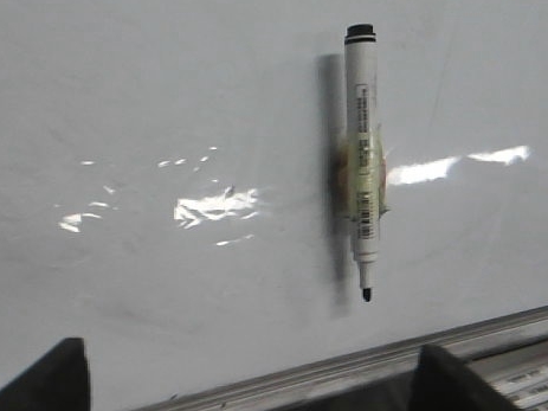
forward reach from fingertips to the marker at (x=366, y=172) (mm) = 170
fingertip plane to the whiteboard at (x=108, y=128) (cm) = 15.1
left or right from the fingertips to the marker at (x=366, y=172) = right
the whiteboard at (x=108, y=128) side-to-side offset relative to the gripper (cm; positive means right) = -6.0
